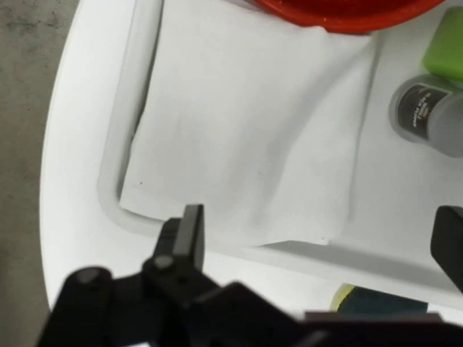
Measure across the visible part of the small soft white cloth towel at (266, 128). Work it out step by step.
True size: about 13.9 cm
Edges: (145, 102), (355, 148)
Size in the image = sqrt((355 - 145)^2 + (148 - 102)^2) = 215 px
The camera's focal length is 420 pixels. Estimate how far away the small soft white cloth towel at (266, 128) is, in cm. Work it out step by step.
Distance from the camera = focal length * true size / size in the image = 420 * 13.9 / 215 = 27.2 cm
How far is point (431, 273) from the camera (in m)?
0.32
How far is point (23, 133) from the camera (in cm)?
107.2
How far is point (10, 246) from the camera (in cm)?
119.5
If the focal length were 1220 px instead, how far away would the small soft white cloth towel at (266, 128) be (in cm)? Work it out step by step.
Distance from the camera = focal length * true size / size in the image = 1220 * 13.9 / 215 = 78.9 cm
